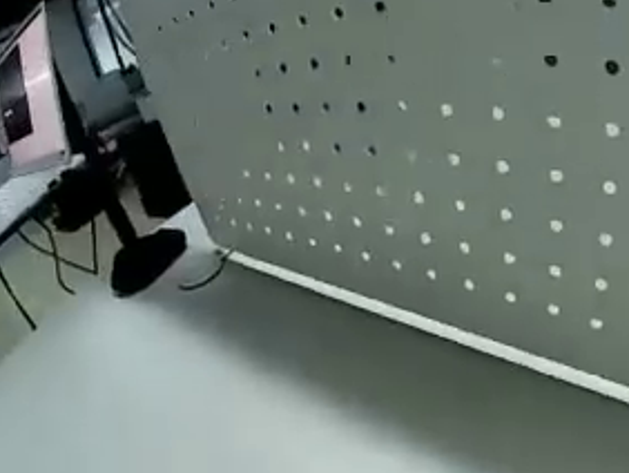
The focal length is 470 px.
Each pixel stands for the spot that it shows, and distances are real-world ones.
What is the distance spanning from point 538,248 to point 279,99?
6.83 inches

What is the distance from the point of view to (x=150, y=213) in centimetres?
276.3

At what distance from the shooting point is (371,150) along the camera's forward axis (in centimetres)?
25.8

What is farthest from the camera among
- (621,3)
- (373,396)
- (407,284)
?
(407,284)

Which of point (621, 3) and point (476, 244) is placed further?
point (476, 244)

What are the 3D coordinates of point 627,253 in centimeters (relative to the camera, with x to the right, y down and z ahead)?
(13.5, 0.2, 17.3)

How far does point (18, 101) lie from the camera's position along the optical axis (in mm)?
679

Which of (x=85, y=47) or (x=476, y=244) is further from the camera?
(x=85, y=47)

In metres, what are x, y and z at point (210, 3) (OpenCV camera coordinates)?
(-0.071, -0.154, 0.278)

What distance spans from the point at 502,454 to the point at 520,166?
146 millimetres

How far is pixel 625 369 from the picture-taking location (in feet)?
0.663

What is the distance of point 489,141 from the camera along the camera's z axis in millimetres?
199

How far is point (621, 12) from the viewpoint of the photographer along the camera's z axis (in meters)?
0.127

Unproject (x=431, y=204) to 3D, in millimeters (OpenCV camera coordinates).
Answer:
(61, -18, 245)

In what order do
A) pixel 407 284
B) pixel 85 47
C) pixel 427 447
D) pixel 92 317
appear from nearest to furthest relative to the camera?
pixel 427 447 → pixel 407 284 → pixel 92 317 → pixel 85 47

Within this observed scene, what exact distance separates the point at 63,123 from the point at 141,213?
97.44 inches

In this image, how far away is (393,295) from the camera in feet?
1.029

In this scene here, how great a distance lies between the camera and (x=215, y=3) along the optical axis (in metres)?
0.274

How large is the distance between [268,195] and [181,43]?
5.35 inches

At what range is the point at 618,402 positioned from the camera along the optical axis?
21.0 cm

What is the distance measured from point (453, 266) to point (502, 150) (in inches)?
3.28

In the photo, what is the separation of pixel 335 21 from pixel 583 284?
0.582 ft

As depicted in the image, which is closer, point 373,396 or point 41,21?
point 373,396
